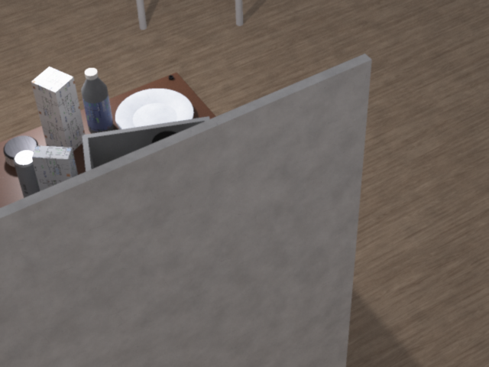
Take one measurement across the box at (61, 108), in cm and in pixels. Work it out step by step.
Physical size ≈ 9.7 cm
Edges: (39, 113), (78, 105)
Apparent size = √((78 - 39)² + (113 - 105)²) = 40 px
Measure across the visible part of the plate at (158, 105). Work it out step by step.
Physical size ≈ 18.7 cm
Edges: (116, 111), (189, 101)
Apparent size = √((189 - 116)² + (111 - 101)²) = 74 px
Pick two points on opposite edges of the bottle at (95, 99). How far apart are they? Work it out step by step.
Physical size ≈ 6.1 cm
Edges: (83, 102), (108, 97)
Apparent size = √((108 - 83)² + (102 - 97)²) = 25 px
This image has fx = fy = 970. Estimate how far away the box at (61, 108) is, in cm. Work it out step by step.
Depth = focal length × physical size / apparent size = 970 × 9.7 / 40 = 235.2 cm
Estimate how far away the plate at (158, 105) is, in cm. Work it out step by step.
Depth = focal length × physical size / apparent size = 970 × 18.7 / 74 = 245.1 cm
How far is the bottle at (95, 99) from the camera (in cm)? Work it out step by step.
Depth = focal length × physical size / apparent size = 970 × 6.1 / 25 = 236.7 cm
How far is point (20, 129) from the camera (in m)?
3.420
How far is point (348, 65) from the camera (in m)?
1.690
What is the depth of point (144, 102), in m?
2.494
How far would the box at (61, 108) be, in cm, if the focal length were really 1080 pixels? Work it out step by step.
Depth = focal length × physical size / apparent size = 1080 × 9.7 / 40 = 261.9 cm
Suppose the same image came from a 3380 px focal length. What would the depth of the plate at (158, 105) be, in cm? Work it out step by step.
Depth = focal length × physical size / apparent size = 3380 × 18.7 / 74 = 854.1 cm
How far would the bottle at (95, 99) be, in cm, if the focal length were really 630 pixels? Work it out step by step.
Depth = focal length × physical size / apparent size = 630 × 6.1 / 25 = 153.7 cm
